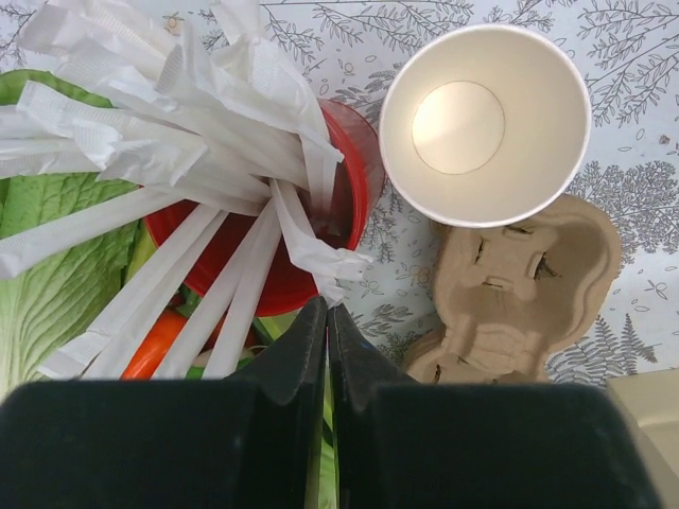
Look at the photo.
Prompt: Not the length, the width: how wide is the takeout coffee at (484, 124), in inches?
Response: 3.4 inches.

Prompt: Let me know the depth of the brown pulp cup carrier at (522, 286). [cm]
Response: 30.4 centimetres.

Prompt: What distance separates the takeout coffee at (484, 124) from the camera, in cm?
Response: 27.5 centimetres.

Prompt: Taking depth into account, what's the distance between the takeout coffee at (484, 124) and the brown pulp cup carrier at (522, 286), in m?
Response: 0.120 metres.

